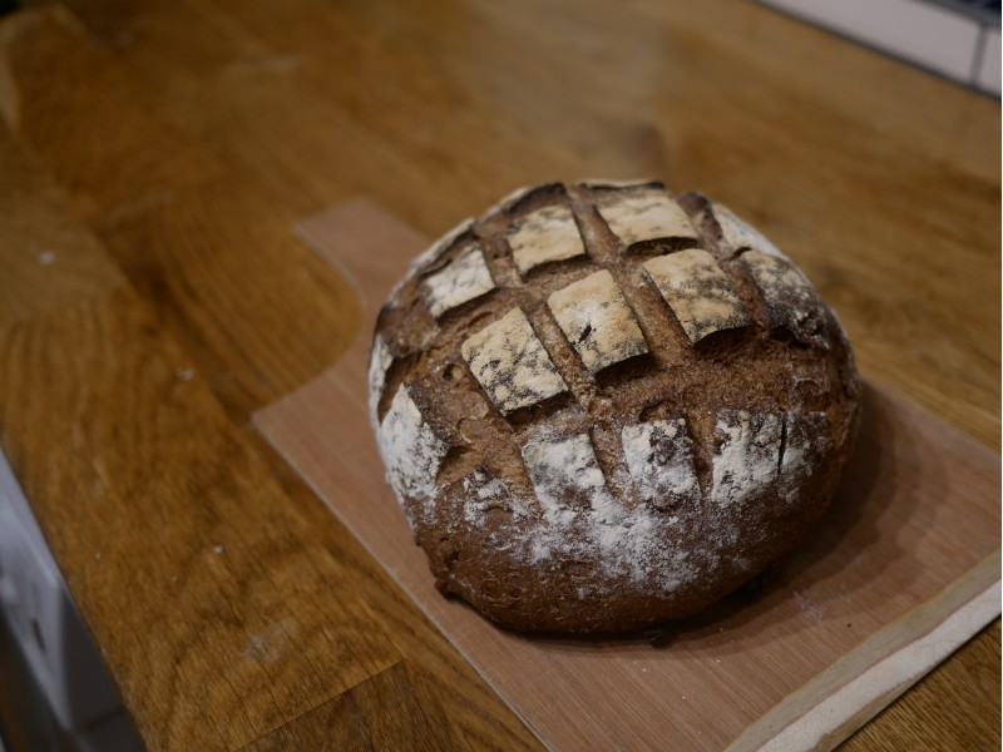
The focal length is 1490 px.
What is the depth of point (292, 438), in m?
0.794
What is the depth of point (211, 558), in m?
0.729
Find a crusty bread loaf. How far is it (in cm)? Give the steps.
Pixel: (607, 404)
Edge pixels: (374, 423), (859, 385)
Size in the image = √((859 − 374)² + (423 − 385)²) = 486 px
Real size ≈ 21.5 cm
Distance = focal length × real size / size in the image = 1490 × 21.5 / 486 = 65.9 cm
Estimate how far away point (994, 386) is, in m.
0.806
